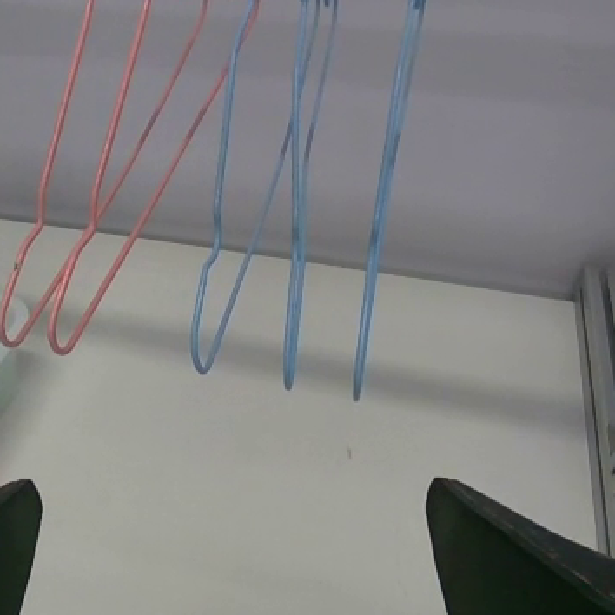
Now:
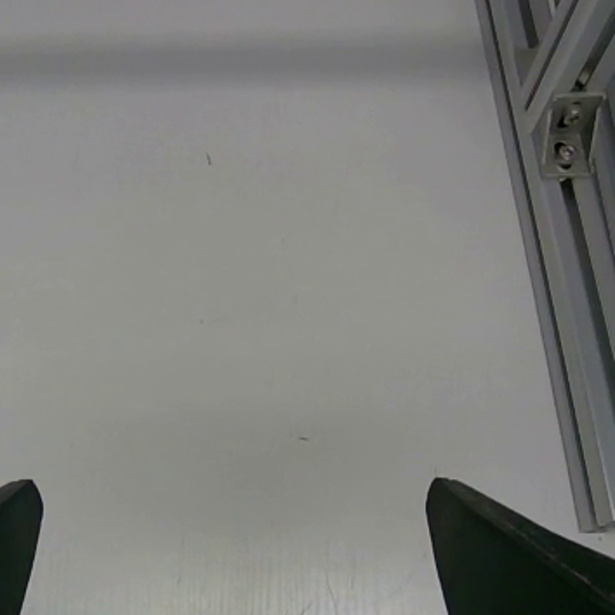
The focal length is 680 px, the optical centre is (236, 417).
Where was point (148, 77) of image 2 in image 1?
[316, 381]
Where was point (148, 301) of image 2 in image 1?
[282, 555]
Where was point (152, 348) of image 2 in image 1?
[277, 594]
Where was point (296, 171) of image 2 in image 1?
[418, 478]
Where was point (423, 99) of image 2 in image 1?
[529, 444]
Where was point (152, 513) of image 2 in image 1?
out of view
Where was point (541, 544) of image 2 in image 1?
on the gripper
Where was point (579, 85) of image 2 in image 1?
out of view
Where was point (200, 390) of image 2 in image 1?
out of view
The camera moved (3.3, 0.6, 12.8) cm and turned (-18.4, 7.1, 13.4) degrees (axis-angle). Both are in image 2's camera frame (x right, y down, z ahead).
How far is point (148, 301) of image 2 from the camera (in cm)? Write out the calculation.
Match in image 1: (282, 555)
Lens distortion: small
Corrected for the turn = (282, 555) rotated by (18.4, -7.1, -13.4) degrees = (202, 332)
Shift in x = 202 − 148 = 54 px
Pixels from centre = 202 − 236 = -34 px
Depth = (focal length × move right − pixels from centre × move ahead) ÷ shift = (680 × 3.3 − (-34) × 12.8) ÷ 54 = (2244 − (-435.2)) ÷ 54 = 2679.2 ÷ 54 = 49.6 cm
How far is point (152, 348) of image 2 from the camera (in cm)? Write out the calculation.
Match in image 1: (277, 594)
Lens distortion: small
Corrected for the turn = (277, 594) rotated by (18.4, -7.1, -13.4) degrees = (206, 369)
Shift in x = 206 − 152 = 54 px
Pixels from centre = 206 − 236 = -30 px
Depth = (focal length × move right − pixels from centre × move ahead) ÷ shift = (680 × 3.3 − (-30) × 12.8) ÷ 54 = (2244 − (-384)) ÷ 54 = 2628 ÷ 54 = 48.7 cm
